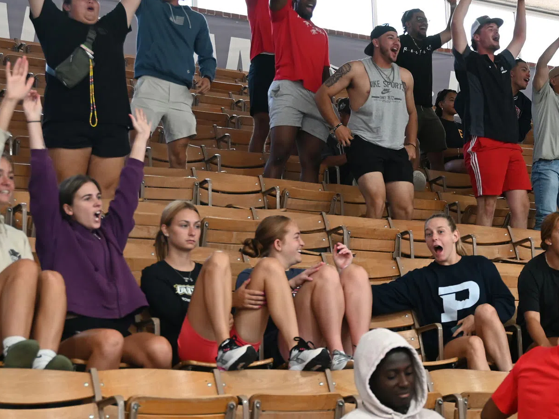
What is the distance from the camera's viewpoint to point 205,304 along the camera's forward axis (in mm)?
5216

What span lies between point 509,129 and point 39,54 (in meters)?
4.43

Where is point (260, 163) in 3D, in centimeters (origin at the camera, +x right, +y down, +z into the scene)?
(-14, -34, 919)

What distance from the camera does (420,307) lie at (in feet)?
19.8

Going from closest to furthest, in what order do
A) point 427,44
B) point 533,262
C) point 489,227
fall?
point 533,262 → point 489,227 → point 427,44

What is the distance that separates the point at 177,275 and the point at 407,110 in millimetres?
2944

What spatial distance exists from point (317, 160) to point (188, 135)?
0.91 meters

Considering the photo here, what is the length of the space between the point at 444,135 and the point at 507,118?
1450mm

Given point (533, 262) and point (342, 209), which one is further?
point (342, 209)

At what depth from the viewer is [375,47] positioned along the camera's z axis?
813cm

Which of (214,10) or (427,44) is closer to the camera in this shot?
(427,44)

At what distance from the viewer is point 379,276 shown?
6.92 metres

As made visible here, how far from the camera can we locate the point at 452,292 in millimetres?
5995

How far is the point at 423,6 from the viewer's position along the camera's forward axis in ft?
48.3

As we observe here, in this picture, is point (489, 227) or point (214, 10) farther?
point (214, 10)

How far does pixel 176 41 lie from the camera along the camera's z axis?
8.12 m

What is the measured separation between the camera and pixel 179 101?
8.23m

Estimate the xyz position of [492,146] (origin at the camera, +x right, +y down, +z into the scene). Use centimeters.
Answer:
(147, -44, 830)

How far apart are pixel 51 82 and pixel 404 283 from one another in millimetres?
2138

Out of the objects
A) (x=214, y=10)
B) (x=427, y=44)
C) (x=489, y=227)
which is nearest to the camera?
(x=489, y=227)

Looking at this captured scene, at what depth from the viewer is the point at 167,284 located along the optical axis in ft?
18.1

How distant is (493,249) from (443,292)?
1748 millimetres

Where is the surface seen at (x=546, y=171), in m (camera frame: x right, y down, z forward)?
(1.87, -0.27, 8.41)
